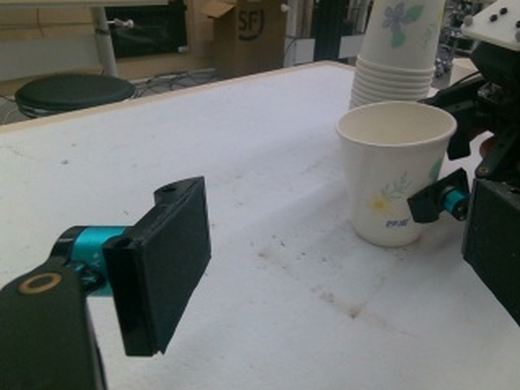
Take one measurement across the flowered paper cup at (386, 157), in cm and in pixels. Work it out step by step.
Physical size ≈ 10.1 cm
Edge pixels: (363, 237), (403, 103)
Size in pixels = √((403 - 363)² + (237 - 103)²) = 140 px
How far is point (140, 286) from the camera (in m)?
0.070
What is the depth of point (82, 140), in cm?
34.2
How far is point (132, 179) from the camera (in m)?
0.292
